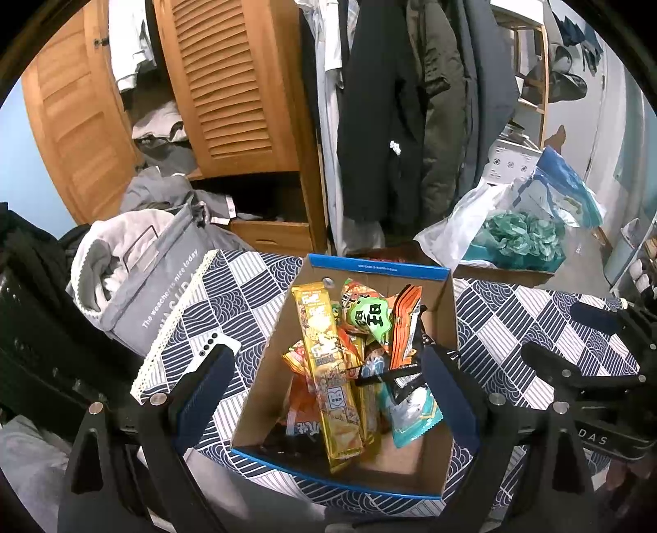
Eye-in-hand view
[request] Could you estimate how far the spot at pixel (227, 466) is from the camera? No need to be exact. Reply in plain English.
[reply] In this image, the depth of the spot at pixel (227, 466) is roughly 27 cm.
[request] Is the spot at pixel (323, 385) out past 57 cm from the camera?
[reply] No
[request] Depth-wise, which is further back, the spot at pixel (473, 193) or the spot at pixel (209, 194)? Reply in plain English.
[reply] Of the spot at pixel (473, 193) and the spot at pixel (209, 194), the one sitting further away is the spot at pixel (209, 194).
[request] Range to the spot at pixel (171, 258)? No need to be exact. Reply in plain English.
[reply] The distance between the lens and the spot at pixel (171, 258) is 48 cm.
[request] Please estimate how far the spot at pixel (209, 194) lies from the spot at pixel (227, 466). No need to be exact. Reply in plain English.
[reply] As the crow flies, the spot at pixel (209, 194) to the spot at pixel (227, 466) is 92 cm.
[request] What's the depth of the spot at pixel (249, 272) in this frame? No need to be exact. Reply in plain English.
[reply] The spot at pixel (249, 272) sits 53 cm from the camera.
